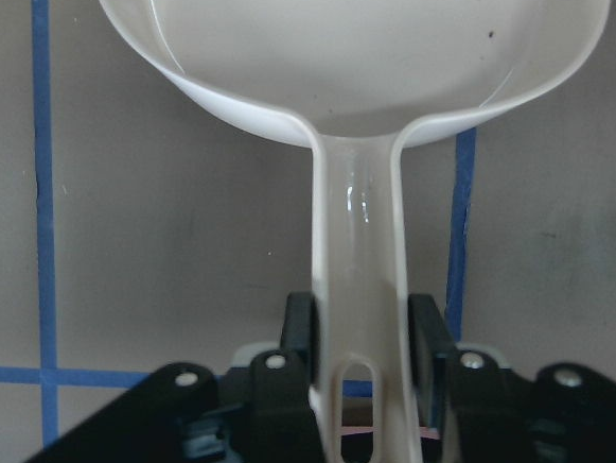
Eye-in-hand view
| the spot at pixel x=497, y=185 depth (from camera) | 11.3 in |
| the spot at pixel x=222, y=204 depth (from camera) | 11.6 in |
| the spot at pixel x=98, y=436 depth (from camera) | 3.5 in |
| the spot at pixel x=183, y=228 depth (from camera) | 11.7 in |
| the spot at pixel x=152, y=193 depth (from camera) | 11.7 in |
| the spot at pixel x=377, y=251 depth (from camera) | 6.2 in |
